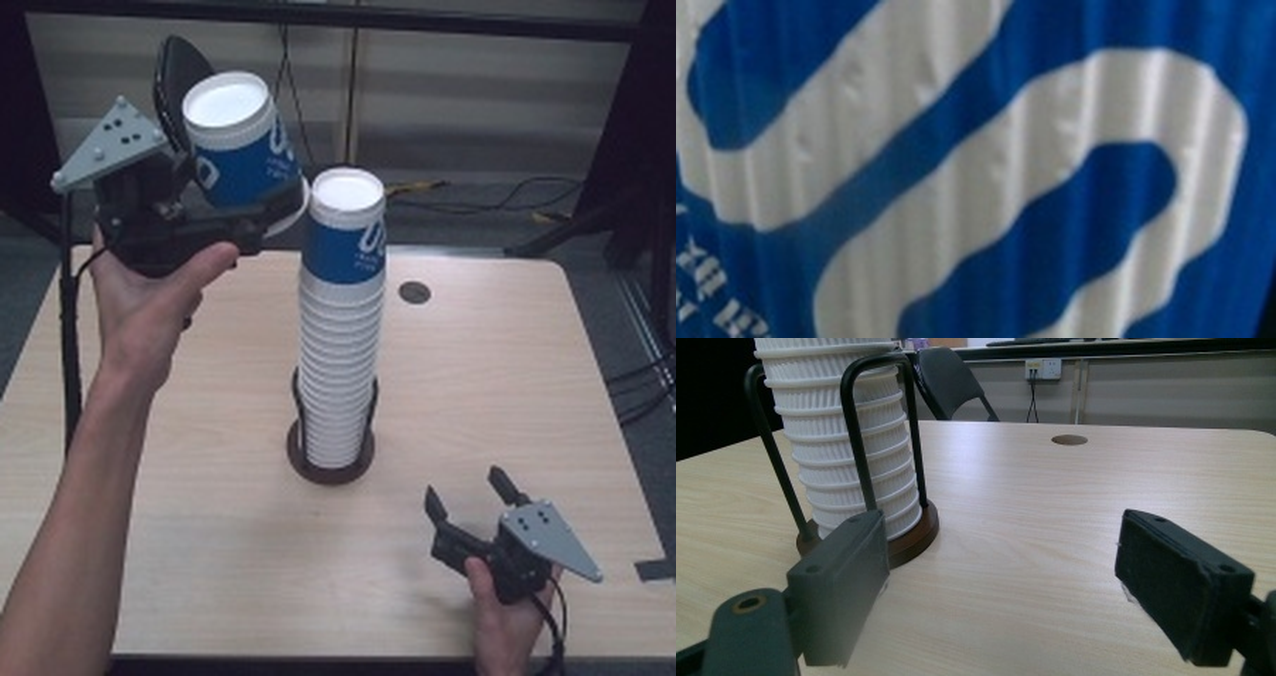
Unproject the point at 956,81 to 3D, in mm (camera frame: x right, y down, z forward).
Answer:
(-2, -6, 46)

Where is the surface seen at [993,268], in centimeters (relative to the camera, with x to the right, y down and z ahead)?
(0.1, 0.8, 5.2)

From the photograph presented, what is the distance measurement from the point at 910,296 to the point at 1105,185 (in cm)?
1.8

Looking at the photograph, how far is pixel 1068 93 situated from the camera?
0.155ft

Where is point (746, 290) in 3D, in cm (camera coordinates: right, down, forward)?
(-2.0, 1.1, 5.4)

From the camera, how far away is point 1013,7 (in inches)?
1.73

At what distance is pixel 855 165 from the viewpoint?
4.8cm

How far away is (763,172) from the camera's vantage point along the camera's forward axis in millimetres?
49

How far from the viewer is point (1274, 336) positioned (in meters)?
0.083

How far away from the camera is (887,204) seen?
4.9 cm

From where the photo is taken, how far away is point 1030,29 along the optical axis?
45 millimetres

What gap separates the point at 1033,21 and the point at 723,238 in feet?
0.104

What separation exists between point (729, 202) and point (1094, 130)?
0.099 ft

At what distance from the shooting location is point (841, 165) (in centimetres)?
4.8

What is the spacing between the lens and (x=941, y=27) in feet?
0.144
